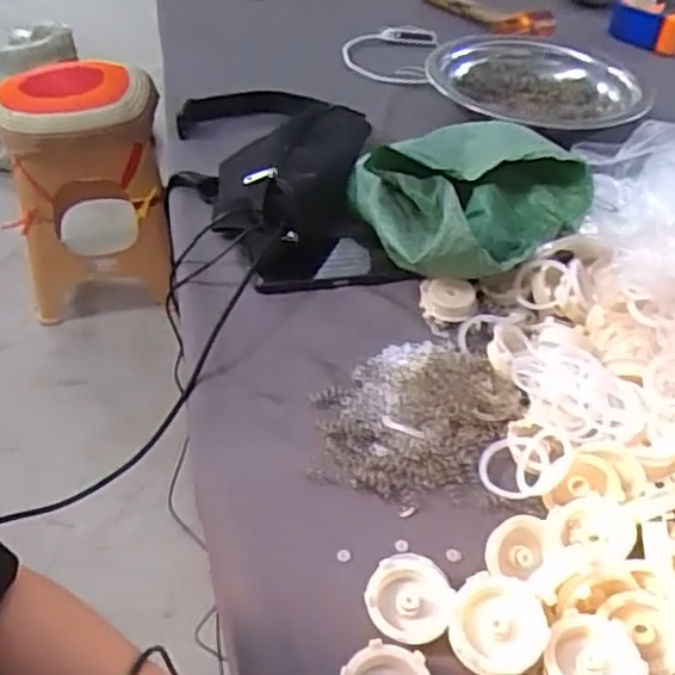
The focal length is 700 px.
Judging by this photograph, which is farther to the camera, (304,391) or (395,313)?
(395,313)

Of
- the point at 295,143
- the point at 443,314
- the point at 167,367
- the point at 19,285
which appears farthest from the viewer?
the point at 19,285

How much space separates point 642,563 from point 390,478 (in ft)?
0.59

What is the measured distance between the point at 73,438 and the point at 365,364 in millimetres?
961

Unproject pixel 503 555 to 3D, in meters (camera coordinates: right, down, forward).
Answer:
(0.113, 0.148, 0.481)

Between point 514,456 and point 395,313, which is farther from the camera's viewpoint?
point 395,313

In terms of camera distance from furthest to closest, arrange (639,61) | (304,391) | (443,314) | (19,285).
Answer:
(19,285) > (639,61) > (443,314) > (304,391)

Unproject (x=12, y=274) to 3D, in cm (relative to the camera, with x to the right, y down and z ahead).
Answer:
(-81.5, -15.7, 175.0)

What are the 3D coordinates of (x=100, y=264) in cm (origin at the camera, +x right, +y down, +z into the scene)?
(-55.0, -17.0, 162.6)

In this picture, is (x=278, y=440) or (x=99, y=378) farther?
(x=99, y=378)

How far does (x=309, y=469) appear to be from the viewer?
540 millimetres

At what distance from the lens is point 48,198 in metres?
1.45

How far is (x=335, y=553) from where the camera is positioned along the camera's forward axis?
488 millimetres

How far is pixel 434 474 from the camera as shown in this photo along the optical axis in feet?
1.77

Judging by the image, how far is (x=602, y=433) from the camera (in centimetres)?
54.5

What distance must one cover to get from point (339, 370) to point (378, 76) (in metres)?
0.68

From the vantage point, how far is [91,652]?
0.35m

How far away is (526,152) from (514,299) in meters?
0.16

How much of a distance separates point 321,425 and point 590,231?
33.9 cm

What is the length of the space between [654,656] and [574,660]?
0.197 feet

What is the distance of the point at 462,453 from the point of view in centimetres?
55.5

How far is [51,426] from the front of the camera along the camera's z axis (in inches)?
55.95

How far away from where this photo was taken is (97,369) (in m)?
1.57
